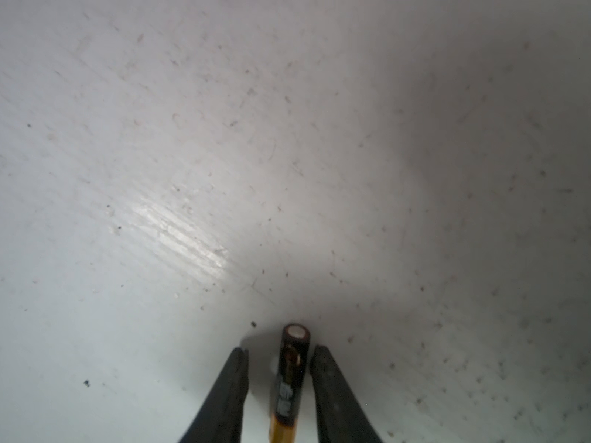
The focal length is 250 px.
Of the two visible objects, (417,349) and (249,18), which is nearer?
(249,18)

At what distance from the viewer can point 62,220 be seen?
0.254ft

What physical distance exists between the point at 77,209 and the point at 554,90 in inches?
5.99

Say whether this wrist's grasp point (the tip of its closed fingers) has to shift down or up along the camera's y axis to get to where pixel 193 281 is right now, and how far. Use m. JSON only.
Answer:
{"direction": "up", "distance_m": 0.029}

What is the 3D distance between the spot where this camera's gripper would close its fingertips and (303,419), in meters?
0.024

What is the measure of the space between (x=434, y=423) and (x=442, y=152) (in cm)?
9.5

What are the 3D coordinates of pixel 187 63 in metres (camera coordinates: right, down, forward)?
(-0.032, -0.044, 0.071)

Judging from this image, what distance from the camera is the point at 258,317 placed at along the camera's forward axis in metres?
0.088

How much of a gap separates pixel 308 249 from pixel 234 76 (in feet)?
0.181

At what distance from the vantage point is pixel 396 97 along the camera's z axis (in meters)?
0.077

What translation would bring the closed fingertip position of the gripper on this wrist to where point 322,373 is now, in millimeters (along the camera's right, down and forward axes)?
(15, -4, -15)

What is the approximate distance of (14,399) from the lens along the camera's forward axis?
89mm

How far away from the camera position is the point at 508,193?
84 mm

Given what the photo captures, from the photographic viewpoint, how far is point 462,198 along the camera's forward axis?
0.274ft

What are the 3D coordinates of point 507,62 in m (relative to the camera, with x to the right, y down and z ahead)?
(0.062, -0.044, 0.077)

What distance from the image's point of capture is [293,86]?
0.244 feet

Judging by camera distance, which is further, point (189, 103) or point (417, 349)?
point (417, 349)

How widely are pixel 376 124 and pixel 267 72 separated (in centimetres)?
3.6

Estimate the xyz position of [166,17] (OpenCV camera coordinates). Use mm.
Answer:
(-37, -55, 69)

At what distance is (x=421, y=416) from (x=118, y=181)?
5.28 inches

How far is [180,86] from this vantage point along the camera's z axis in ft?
0.237

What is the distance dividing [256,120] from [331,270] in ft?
0.170

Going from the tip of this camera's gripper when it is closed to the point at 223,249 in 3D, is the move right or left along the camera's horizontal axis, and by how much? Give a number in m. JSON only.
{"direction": "left", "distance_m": 0.017}

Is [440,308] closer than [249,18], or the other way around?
[249,18]

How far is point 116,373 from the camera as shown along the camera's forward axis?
8.9 centimetres
